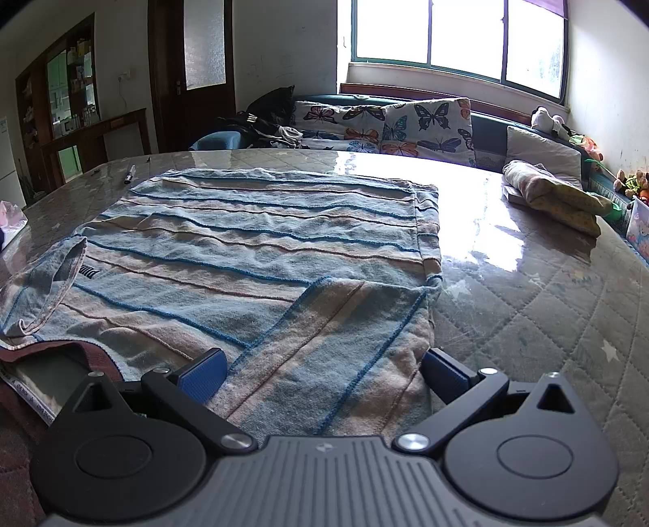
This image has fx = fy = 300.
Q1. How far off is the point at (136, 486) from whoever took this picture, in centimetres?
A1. 3.6 centimetres

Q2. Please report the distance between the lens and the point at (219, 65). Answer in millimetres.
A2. 2094 millimetres

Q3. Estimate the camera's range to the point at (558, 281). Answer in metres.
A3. 0.221 metres

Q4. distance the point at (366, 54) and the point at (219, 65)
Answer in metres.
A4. 1.350 metres

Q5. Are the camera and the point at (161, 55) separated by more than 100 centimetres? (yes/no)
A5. yes

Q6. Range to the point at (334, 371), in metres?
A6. 0.146 metres

